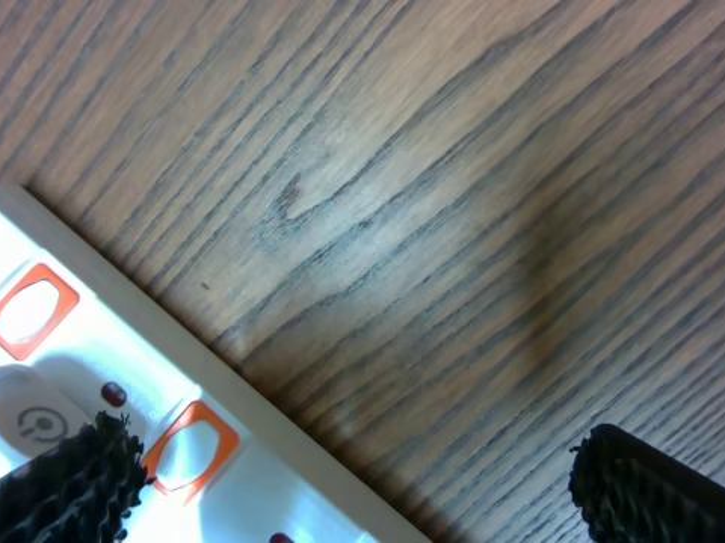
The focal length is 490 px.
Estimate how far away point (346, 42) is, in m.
0.13
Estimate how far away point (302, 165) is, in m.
0.13
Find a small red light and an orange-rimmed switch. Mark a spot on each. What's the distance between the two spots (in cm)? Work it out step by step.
Small red light: at (112, 392), depth ≈ 11.8 cm
Orange-rimmed switch: at (38, 302), depth ≈ 12.2 cm
Difference in the image plane ≈ 3.0 cm
Depth difference = 12.2 - 11.8 = 0.4 cm
Total distance = √(difference in the image plane² + depth difference²) = √(3.0² + 0.4²) = 3.0 cm
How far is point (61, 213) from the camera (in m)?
0.14
